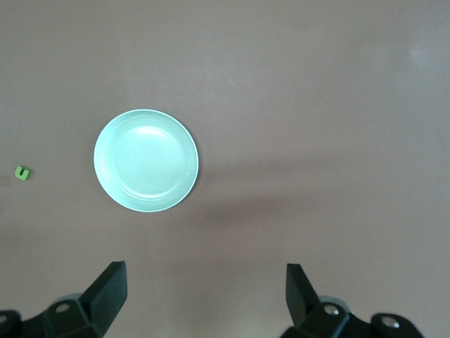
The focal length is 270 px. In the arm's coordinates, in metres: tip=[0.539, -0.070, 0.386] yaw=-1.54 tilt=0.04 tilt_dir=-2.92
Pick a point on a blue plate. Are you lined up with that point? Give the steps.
Blue plate: pixel (145, 155)
Going straight down, the gripper lands at: (218, 170)
Error right in the image ~ -0.142 m
Error up in the image ~ 0.032 m
Image right, in the arm's axes = (cos(yaw), sin(yaw)) = (cos(-1.54), sin(-1.54)) = (0.031, -1.000)
Image up, in the arm's axes = (-sin(yaw), cos(yaw)) = (1.000, 0.031)
Move = error right * image right + error up * image up = -0.142 * (0.031, -1.000) + 0.032 * (1.000, 0.031) = (0.028, 0.143) m
Goal = tip + move = (0.539, -0.070) + (0.028, 0.143) = (0.567, 0.073) m
Distance to move = sqrt(0.028**2 + 0.143**2) = 0.146 m
Lined up (within 0.02 m)? 0.146 >= 0.02, so no
